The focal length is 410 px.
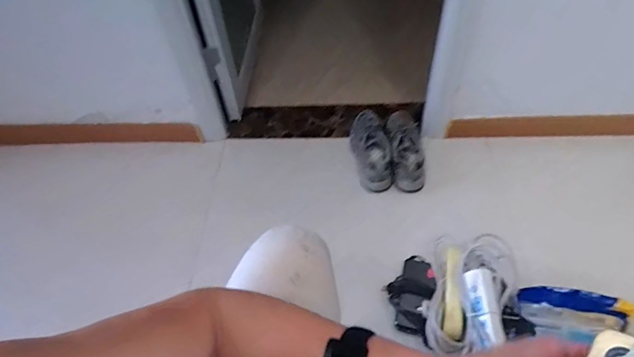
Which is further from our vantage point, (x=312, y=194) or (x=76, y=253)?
(x=76, y=253)

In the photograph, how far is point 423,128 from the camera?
4.198 feet

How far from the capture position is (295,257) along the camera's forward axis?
484mm

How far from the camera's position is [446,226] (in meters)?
1.134

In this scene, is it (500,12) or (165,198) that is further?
(165,198)

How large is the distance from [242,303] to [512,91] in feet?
3.621

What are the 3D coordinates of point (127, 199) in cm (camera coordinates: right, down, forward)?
(-61.2, 6.6, 134.0)

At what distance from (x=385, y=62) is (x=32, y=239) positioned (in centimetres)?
143.2

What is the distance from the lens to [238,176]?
130.7cm

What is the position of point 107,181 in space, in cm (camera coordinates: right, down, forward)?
(-67.6, 1.0, 133.9)

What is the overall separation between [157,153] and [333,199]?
60.4 cm

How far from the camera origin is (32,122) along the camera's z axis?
4.639 feet

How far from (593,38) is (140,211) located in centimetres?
140.9

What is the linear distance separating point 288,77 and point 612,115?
3.494 feet

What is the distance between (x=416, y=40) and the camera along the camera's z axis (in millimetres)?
1675

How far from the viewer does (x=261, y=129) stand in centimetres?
140.3

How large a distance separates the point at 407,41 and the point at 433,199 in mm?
791

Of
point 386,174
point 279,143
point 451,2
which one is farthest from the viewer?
point 279,143

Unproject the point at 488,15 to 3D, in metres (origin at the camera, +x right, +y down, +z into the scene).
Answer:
(0.430, -0.409, 1.042)

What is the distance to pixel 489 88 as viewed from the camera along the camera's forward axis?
1202 mm

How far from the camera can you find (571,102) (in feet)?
3.968

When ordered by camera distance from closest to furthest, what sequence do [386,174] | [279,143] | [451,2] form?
[451,2] → [386,174] → [279,143]

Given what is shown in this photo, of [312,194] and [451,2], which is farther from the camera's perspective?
[312,194]
